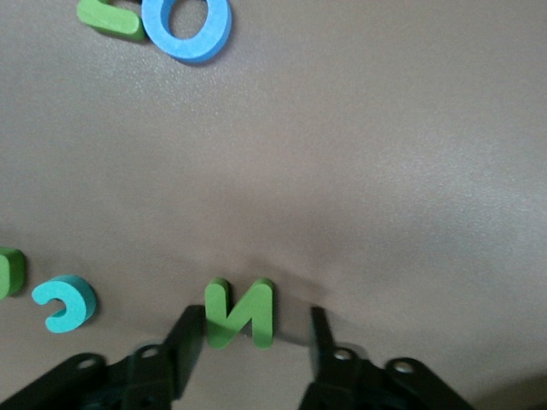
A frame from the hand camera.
<question>dist pixel (250, 151) to pixel (460, 74)?
[A] 31 in
[B] 15 in
[C] 4 in
[D] 7 in</question>
<answer>[C] 4 in</answer>
<question>What is the Euclidean distance between pixel (193, 127) and pixel (471, 179)?
[A] 5 in
[B] 2 in</question>
<answer>[A] 5 in</answer>
<question>Pixel (149, 169) to pixel (242, 301), how far?
[A] 3 in
[B] 5 in</question>
<answer>[A] 3 in</answer>
<question>Quick one: depth of pixel (460, 74)?
[A] 5 in
[B] 3 in</question>
<answer>[A] 5 in</answer>
<question>Estimate the distance between the camera and pixel (193, 127).
[A] 12 in
[B] 8 in
[C] 5 in</question>
<answer>[C] 5 in</answer>
